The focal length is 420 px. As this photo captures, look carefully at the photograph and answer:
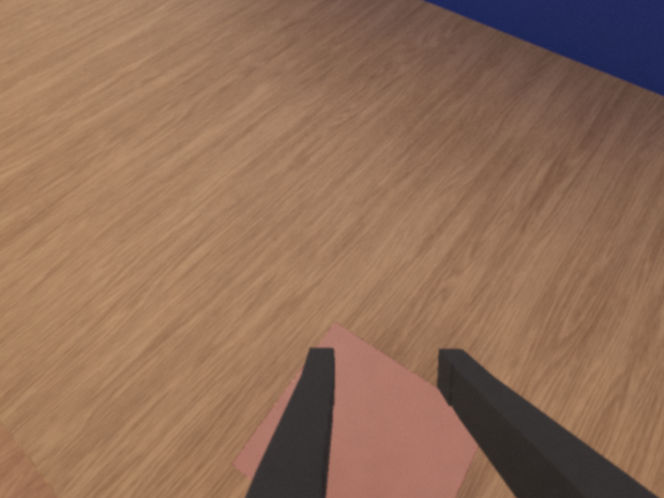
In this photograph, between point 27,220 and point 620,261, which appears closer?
point 620,261

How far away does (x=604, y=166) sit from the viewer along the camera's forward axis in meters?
0.47

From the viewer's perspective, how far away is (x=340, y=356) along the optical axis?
0.948 feet

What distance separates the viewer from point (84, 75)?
55.2 centimetres

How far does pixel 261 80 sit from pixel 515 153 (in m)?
0.33

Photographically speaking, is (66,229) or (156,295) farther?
(66,229)

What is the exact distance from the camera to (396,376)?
0.28 m

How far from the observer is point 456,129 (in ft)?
1.63

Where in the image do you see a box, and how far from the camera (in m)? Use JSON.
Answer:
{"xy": [379, 432], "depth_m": 0.264}

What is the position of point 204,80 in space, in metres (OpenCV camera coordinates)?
(-0.166, -0.218, 0.545)

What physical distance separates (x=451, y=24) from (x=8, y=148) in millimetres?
599

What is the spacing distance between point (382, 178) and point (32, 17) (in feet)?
1.93

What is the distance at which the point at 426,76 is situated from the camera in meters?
0.55

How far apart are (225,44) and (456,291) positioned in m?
0.46

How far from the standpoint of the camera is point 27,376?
348mm

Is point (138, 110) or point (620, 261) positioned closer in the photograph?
point (620, 261)

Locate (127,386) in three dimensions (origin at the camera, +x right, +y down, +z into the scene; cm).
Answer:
(-16.6, 11.2, 34.4)

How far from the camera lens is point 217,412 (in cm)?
33.3
